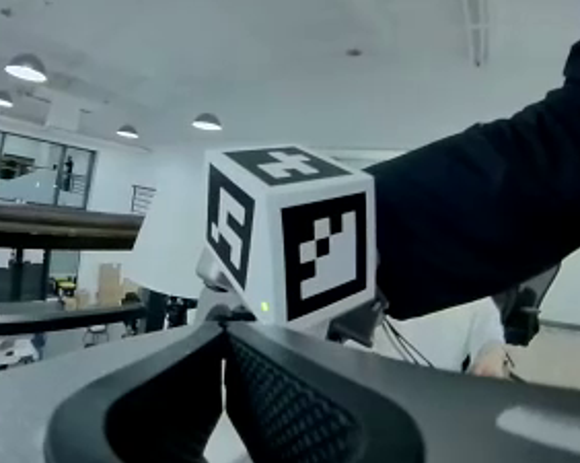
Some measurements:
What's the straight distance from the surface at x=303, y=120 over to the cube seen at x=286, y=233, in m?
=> 5.73 m
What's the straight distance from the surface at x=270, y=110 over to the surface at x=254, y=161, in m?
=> 5.98 m
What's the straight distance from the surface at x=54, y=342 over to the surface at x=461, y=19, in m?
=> 8.98 m
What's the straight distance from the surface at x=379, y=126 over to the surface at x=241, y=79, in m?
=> 2.80 m
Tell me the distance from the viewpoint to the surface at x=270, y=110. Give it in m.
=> The depth is 5.68 m.
